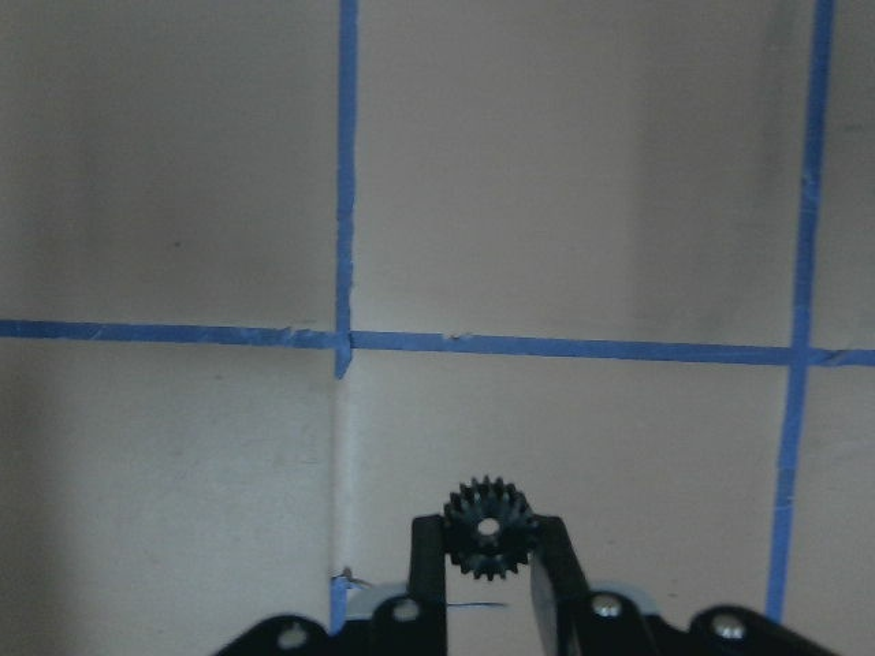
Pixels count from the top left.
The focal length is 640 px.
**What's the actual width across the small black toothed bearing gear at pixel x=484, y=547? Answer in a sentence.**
Side to side, the width of the small black toothed bearing gear at pixel x=484, y=547 is about 2.1 centimetres.

